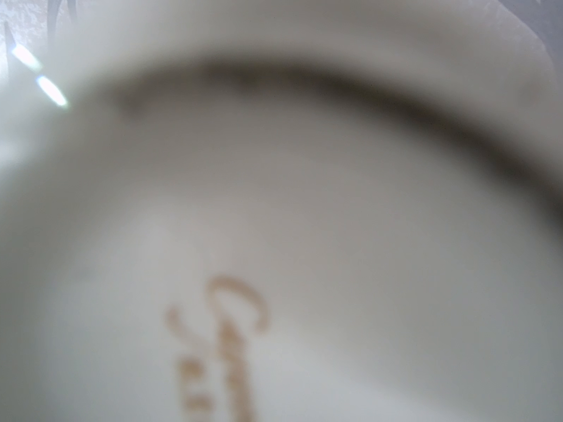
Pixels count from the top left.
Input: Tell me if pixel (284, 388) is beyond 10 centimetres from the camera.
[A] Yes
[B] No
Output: B
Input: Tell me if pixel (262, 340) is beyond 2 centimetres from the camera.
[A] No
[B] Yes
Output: B
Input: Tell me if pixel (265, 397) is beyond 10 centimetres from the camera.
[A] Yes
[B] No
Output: B
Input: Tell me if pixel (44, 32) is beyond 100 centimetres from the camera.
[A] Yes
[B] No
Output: B
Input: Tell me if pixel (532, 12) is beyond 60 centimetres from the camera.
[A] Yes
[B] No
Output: B
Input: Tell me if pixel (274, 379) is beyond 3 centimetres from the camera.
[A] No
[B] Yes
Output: B
